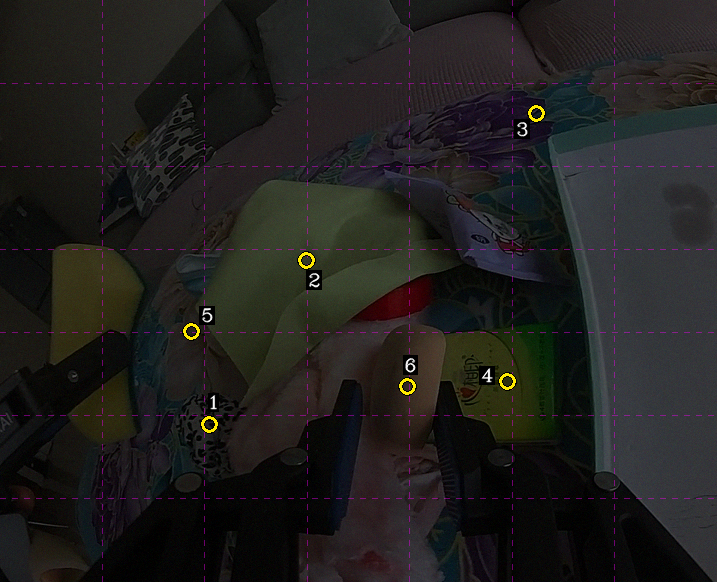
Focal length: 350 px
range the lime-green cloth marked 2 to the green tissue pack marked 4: 121mm
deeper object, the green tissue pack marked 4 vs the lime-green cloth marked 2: The lime-green cloth
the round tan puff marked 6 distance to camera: 104mm
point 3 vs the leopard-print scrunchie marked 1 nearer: The leopard-print scrunchie marked 1
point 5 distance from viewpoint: 344mm
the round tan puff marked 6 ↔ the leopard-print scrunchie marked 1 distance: 145mm
